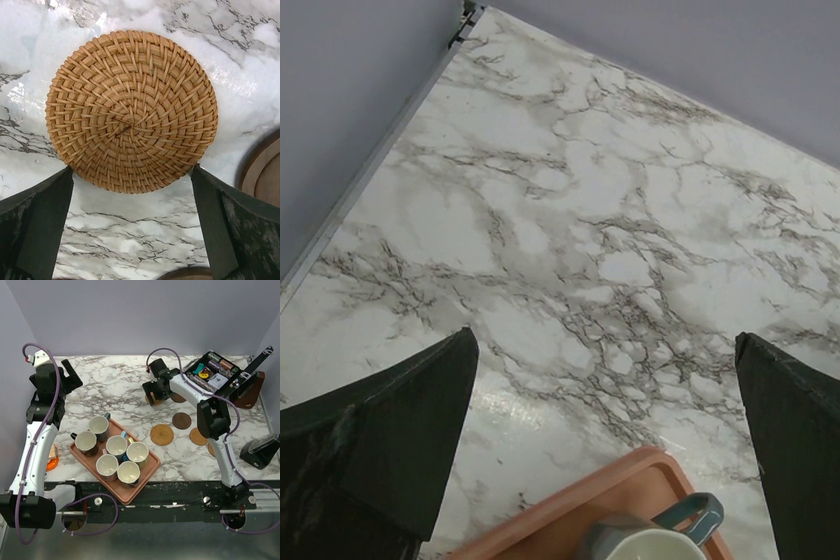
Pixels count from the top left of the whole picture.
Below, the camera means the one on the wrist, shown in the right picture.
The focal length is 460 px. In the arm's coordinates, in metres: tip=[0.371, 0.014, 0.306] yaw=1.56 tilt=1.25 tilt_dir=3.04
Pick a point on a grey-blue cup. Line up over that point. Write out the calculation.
Grey-blue cup: pixel (657, 539)
Going straight down, the gripper lands at: (530, 417)
Error right in the image ≈ 0.074 m
Error up in the image ≈ -0.083 m
Image right, in the arm's axes = (cos(yaw), sin(yaw)) = (cos(1.56), sin(1.56)) = (0.011, 1.000)
Image up, in the arm's axes = (-sin(yaw), cos(yaw)) = (-1.000, 0.011)
Move = error right × image right + error up × image up = 0.074 × (0.011, 1.000) + (-0.083) × (-1.000, 0.011) = (0.084, 0.073) m
Goal = tip + move = (0.371, 0.014) + (0.084, 0.073) = (0.455, 0.087) m
Length of the move = √(0.084² + 0.073²) = 0.111 m
Lined up before the move (within 0.02 m)? 0.111 ≥ 0.02, so no
